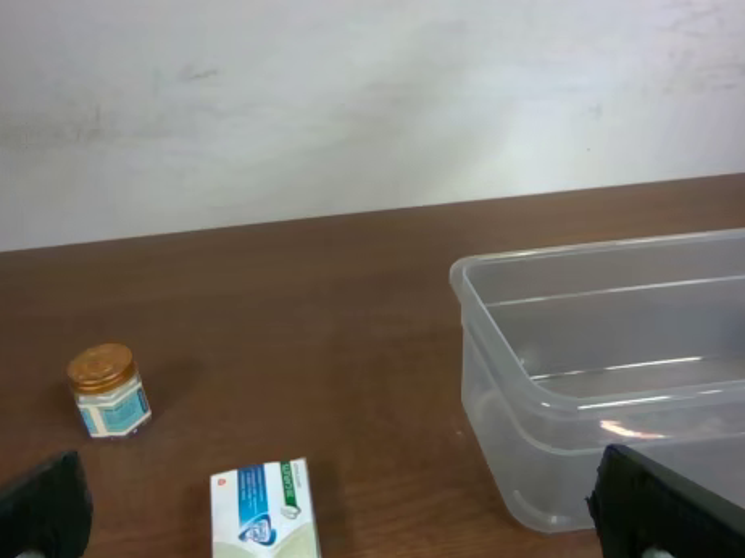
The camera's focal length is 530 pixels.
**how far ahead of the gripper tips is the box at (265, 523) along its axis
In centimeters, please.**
10.4 cm

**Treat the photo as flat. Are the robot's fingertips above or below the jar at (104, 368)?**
Below

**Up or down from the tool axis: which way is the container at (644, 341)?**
Down

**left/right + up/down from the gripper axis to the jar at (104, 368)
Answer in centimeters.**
Left: 15.0 cm / down: 11.2 cm

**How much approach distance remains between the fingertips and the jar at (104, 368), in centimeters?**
19.7 cm

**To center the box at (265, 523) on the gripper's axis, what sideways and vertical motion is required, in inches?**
Left: 1.5 in / down: 5.4 in

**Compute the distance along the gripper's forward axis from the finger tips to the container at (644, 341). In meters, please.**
0.223 m

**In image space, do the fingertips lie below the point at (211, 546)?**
No

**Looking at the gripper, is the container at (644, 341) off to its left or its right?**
Right

